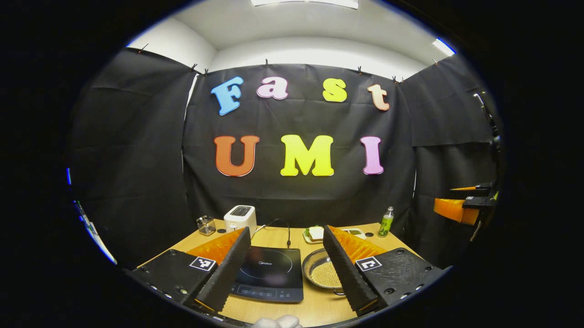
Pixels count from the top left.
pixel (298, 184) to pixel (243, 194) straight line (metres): 0.341
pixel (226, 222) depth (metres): 0.551
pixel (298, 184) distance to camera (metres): 0.851
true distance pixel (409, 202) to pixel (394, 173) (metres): 0.310
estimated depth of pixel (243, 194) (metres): 0.839
